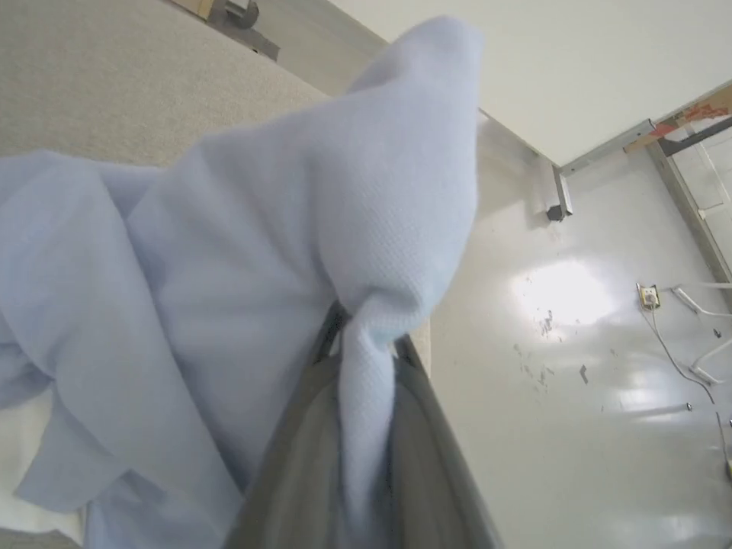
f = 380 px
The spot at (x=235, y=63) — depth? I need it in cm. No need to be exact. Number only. 31
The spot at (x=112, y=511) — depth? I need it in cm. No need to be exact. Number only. 15
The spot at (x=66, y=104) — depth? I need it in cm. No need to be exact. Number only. 21
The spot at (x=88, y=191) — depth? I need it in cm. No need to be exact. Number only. 14
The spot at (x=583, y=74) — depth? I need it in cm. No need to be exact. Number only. 103
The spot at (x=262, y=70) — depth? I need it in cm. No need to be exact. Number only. 33
